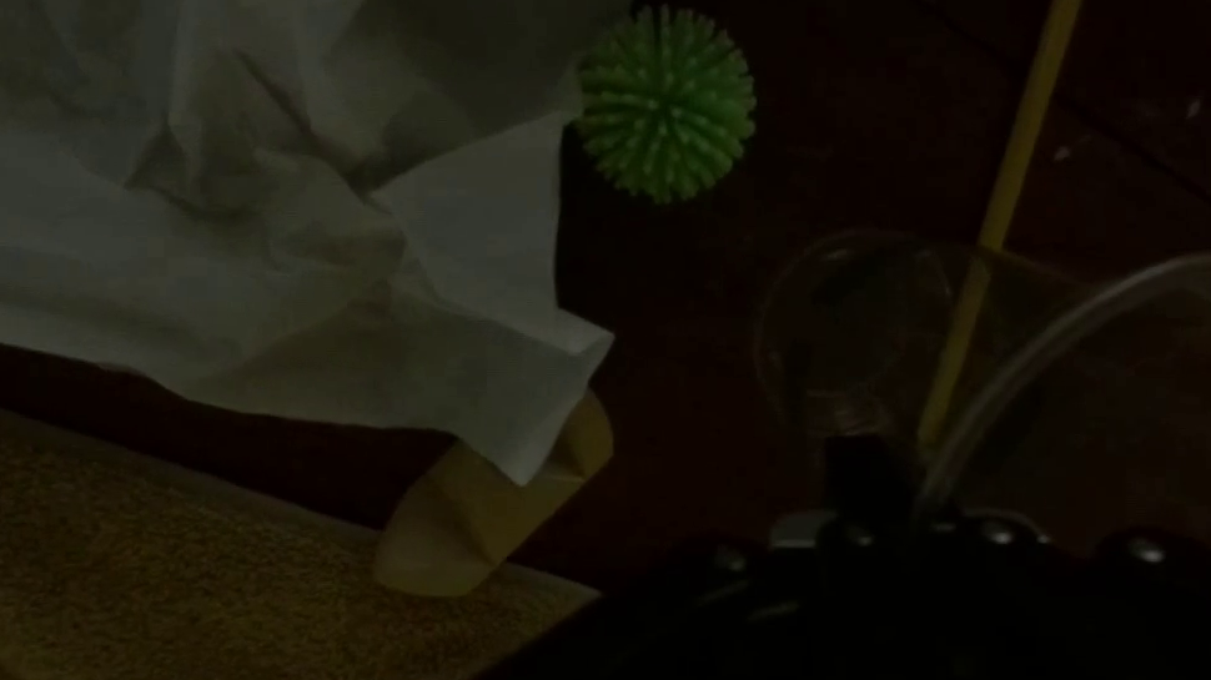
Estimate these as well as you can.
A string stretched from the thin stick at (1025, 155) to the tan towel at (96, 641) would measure 26.7 cm.
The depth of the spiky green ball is 18.4 cm.
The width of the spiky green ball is 3.8 cm.
